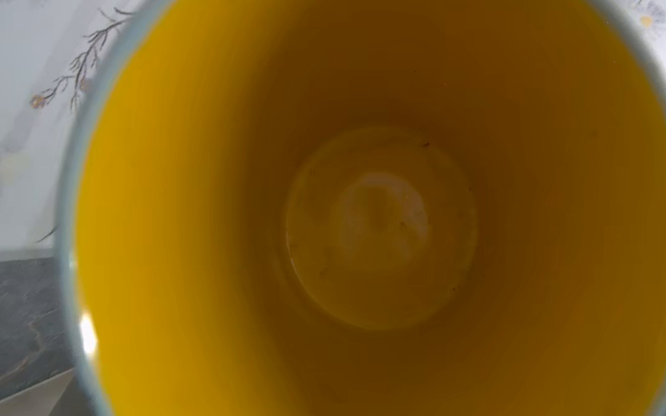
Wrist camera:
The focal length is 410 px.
i need the depth for the spot at pixel (x=31, y=354)
1) 501 millimetres 2) 918 millimetres 3) 273 millimetres
1
Which has the larger distance to the camera, the spot at pixel (x=4, y=399) or the spot at pixel (x=14, y=263)?
1) the spot at pixel (x=4, y=399) 2) the spot at pixel (x=14, y=263)
2
What's the z-distance of the spot at pixel (x=41, y=235) from the camera?
1) 1119 millimetres 2) 1782 millimetres 3) 703 millimetres 4) 441 millimetres
3
How far into the scene is the spot at pixel (x=135, y=35), counting from the camera?
1) 57 millimetres 2) 266 millimetres 3) 123 millimetres 4) 576 millimetres
1
The spot at pixel (x=8, y=16) — depth?
1) 252 millimetres 2) 740 millimetres 3) 516 millimetres 4) 360 millimetres
3
Compute the depth of the spot at pixel (x=68, y=118) in camera coordinates.
1) 1394 millimetres 2) 948 millimetres 3) 644 millimetres
3
